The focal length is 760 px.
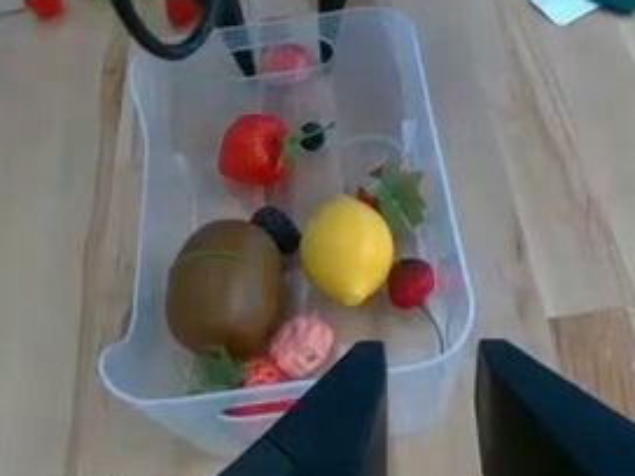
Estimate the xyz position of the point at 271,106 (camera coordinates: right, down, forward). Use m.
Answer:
(-0.027, -0.080, 0.460)

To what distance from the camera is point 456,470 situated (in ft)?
1.051

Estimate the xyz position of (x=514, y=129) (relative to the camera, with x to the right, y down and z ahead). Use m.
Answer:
(0.114, -0.062, 0.429)

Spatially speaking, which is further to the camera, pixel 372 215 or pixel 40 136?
pixel 40 136

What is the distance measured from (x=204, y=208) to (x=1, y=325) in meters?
0.120

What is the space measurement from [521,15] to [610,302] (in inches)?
8.63

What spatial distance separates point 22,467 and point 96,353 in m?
0.061

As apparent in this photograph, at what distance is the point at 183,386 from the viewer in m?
0.357

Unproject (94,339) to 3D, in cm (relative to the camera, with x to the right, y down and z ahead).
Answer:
(-11.0, 5.1, 38.2)

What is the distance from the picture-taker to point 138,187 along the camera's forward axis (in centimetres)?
43.8

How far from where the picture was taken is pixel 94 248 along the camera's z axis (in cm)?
41.6

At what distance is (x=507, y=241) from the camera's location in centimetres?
38.5

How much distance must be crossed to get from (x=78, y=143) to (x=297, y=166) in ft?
0.454

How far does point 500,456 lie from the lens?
0.089 metres

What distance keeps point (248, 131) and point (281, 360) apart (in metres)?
0.139

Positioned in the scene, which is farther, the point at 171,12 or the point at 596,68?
the point at 171,12

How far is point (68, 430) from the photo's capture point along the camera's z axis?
14.00 inches

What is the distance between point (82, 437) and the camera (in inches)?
13.87

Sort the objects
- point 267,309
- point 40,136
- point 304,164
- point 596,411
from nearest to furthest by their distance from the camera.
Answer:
point 596,411 → point 267,309 → point 304,164 → point 40,136

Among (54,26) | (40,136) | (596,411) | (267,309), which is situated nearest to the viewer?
(596,411)

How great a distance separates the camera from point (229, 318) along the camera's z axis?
1.076ft

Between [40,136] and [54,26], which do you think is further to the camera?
[54,26]
